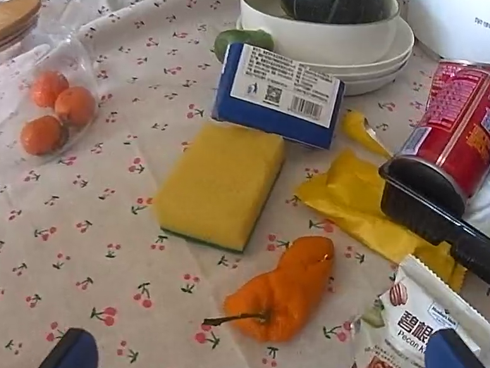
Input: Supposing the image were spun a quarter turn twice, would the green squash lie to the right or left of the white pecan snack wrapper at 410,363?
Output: Right
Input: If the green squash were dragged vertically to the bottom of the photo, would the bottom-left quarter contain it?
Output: No
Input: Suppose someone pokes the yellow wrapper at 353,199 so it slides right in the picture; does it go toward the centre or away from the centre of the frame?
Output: Away from the centre
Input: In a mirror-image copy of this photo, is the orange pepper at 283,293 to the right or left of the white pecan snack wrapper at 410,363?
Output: Right
